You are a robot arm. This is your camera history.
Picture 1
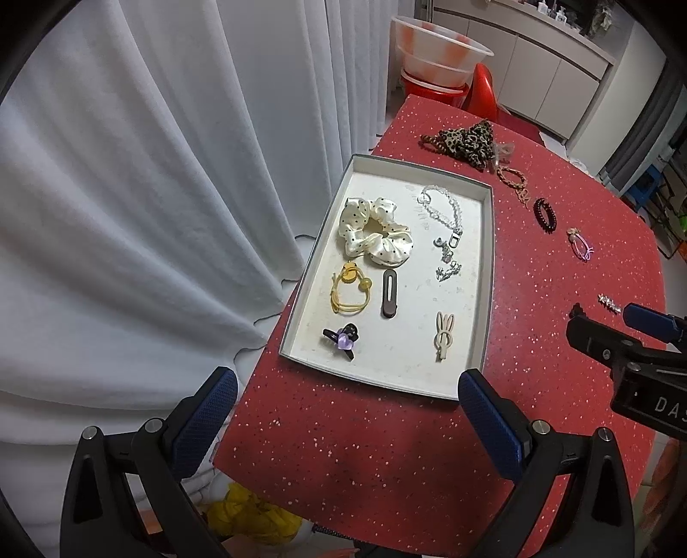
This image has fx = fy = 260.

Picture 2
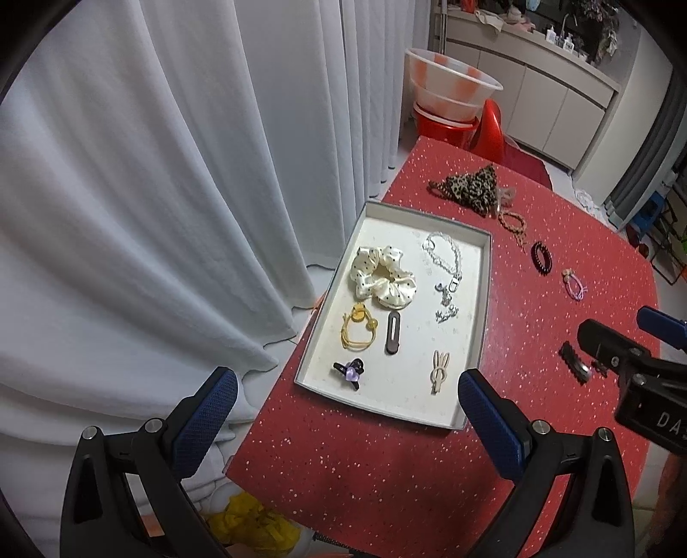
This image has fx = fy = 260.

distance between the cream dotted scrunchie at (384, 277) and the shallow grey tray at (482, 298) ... 145 millimeters.
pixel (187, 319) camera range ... 414 millimeters.
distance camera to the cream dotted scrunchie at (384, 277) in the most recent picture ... 360 millimeters.
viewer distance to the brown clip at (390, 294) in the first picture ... 303 millimeters.
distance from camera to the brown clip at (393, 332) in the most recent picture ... 339 millimeters.
